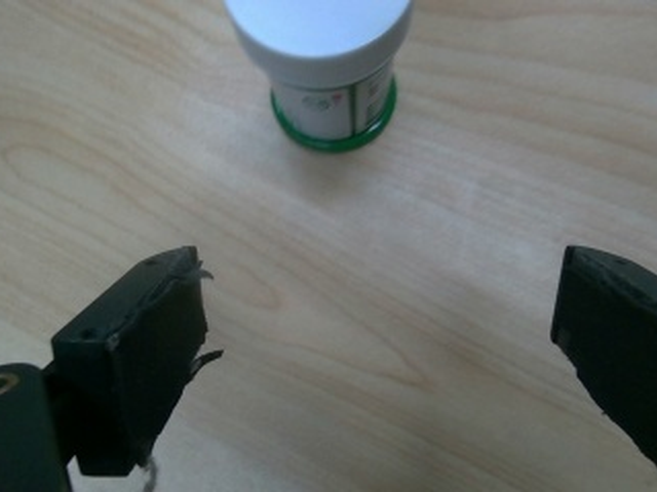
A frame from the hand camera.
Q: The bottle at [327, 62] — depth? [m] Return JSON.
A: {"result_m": 0.086}
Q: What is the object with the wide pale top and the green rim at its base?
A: A small lidded container
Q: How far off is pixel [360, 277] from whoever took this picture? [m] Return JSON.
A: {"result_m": 0.131}
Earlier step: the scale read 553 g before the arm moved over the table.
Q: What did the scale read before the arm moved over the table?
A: The scale read 553 g.
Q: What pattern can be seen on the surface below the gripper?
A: It has a light brown wood grain pattern with curving lines.
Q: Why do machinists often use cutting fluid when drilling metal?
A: It cools and lubricates the drill bit, which helps it cut cleanly and last longer.
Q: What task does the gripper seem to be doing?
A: The open gripper seems to be getting ready to pick up the small container, though it isn't holding anything yet.
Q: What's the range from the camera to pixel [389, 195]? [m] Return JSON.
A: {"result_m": 0.134}
